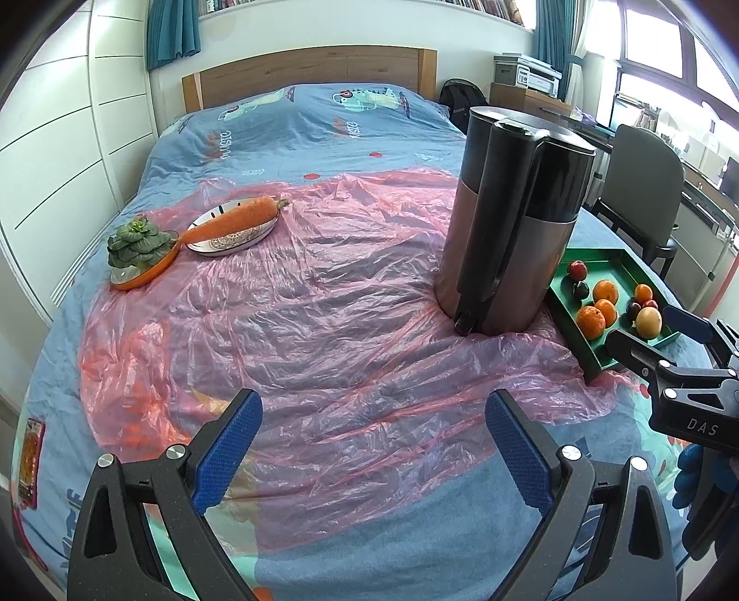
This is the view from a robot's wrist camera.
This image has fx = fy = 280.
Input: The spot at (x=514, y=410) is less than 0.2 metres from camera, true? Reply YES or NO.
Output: YES
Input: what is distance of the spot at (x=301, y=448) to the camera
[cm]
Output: 22.5 centimetres
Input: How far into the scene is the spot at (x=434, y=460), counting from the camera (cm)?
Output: 21.6 centimetres
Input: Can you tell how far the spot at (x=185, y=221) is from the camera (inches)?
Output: 19.6 inches
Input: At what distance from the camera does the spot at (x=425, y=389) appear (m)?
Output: 0.262 metres
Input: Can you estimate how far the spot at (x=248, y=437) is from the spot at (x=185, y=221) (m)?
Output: 0.586 metres
